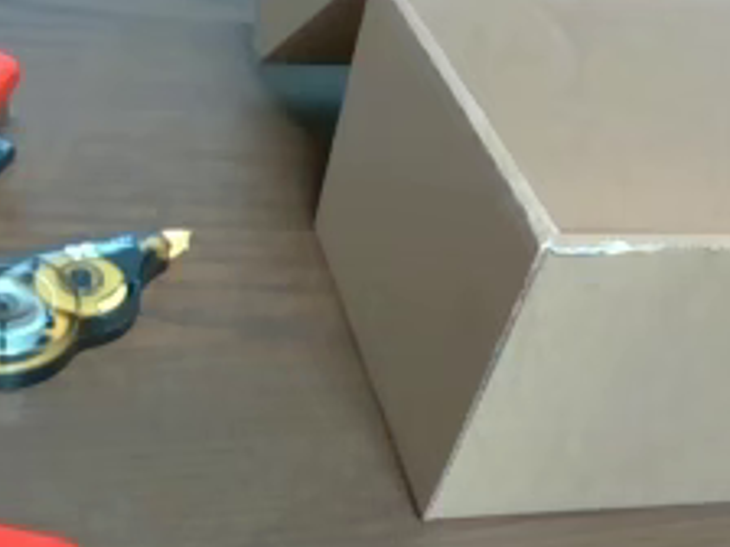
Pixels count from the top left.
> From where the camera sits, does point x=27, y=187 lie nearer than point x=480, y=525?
No.
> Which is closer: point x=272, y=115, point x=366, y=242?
That would be point x=366, y=242.
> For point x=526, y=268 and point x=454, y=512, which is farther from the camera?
I think point x=454, y=512.
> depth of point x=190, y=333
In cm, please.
Maybe 33 centimeters.
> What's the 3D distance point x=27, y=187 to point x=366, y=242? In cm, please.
Roughly 13 centimeters in a straight line.
